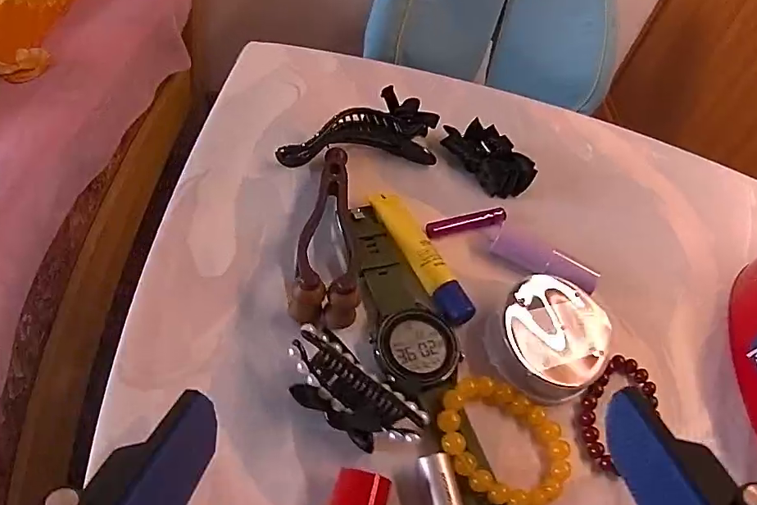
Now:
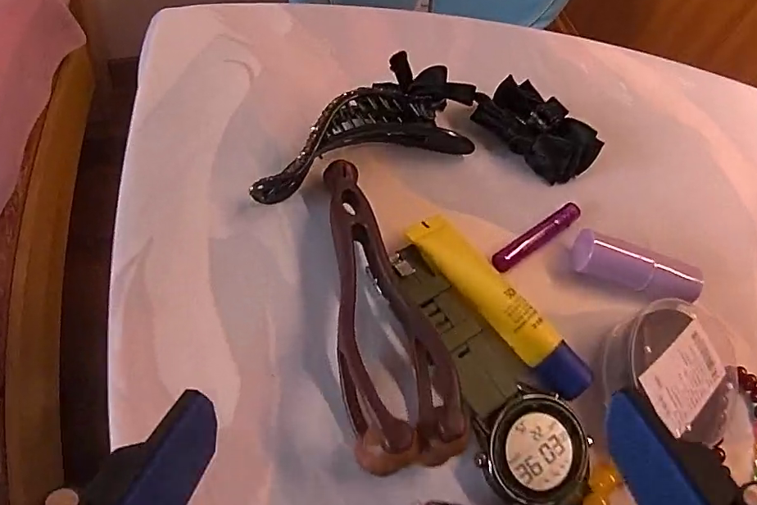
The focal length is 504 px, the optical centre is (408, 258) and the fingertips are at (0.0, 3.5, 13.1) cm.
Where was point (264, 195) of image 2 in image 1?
[283, 157]
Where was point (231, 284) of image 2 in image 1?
[248, 203]
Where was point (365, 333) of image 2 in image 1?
[322, 246]
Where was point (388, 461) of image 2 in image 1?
[303, 300]
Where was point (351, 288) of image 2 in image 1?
[318, 214]
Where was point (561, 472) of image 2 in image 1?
[432, 366]
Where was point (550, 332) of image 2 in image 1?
[446, 272]
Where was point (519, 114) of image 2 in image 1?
[477, 145]
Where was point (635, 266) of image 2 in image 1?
[537, 253]
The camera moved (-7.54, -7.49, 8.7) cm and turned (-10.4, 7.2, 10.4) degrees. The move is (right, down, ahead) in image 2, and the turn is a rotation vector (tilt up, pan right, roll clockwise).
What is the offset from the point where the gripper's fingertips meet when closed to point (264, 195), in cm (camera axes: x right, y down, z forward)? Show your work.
Same point in image 1: (283, 157)
Lens distortion: small
Without the rotation = (283, 157) rotated by (10.4, -7.2, -10.4) degrees = (178, 84)
Shift in y = 84 − 195 = -111 px
Pixels from centre = 84 − 258 = -174 px
Depth = (focal length × move down − pixels from centre × move ahead) ÷ shift = (504 × (-7.49) − (-174) × 8.7) ÷ (-111) = (-3774.96 − (-1513.8)) ÷ (-111) = -2261.16 ÷ (-111) = 20.4 cm
Right of the camera ≈ -6.1 cm
Down from the camera ≈ -2.6 cm
From the fingertips = (right, down, depth) − fingertips = (-6.1, -2.6, 20.4) − (0.0, 3.5, 13.1) = (-6.1, -6.1, 7.3) cm
Between the fingers? no
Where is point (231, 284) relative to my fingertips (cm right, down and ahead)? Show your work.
Same point in image 1: (248, 203)
Lens distortion: small
Without the rotation = (248, 203) rotated by (10.4, -7.2, -10.4) degrees = (152, 142)
Shift in y = 142 − 284 = -142 px
Pixels from centre = 142 − 258 = -116 px
Depth = (focal length × move down − pixels from centre × move ahead) ÷ shift = (504 × (-7.49) − (-116) × 8.7) ÷ (-142) = (-3774.96 − (-1009.2)) ÷ (-142) = -2765.76 ÷ (-142) = 19.5 cm
Right of the camera ≈ -7.1 cm
Down from the camera ≈ 1.1 cm
From the fingertips = (right, down, depth) − fingertips = (-7.1, 1.1, 19.5) − (0.0, 3.5, 13.1) = (-7.1, -2.4, 6.4) cm
Between the fingers? no
